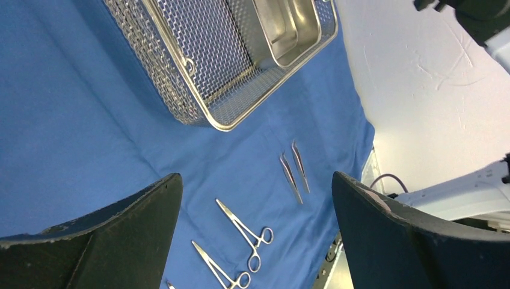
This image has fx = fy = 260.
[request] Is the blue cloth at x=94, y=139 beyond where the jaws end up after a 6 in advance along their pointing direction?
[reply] no
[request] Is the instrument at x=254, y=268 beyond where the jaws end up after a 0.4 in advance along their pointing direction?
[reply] yes
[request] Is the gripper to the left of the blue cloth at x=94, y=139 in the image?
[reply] no
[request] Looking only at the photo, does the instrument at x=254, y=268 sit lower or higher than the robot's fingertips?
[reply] lower
